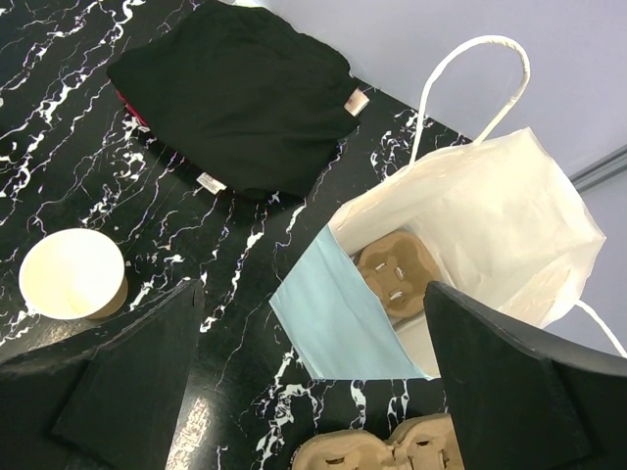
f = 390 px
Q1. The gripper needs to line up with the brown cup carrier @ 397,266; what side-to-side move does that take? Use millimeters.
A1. 113 mm to the right.

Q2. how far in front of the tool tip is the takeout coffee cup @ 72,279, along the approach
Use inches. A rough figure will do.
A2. Roughly 6 in.

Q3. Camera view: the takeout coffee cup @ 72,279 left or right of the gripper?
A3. Left.

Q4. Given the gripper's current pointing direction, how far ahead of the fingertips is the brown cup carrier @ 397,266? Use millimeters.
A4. Roughly 232 mm.

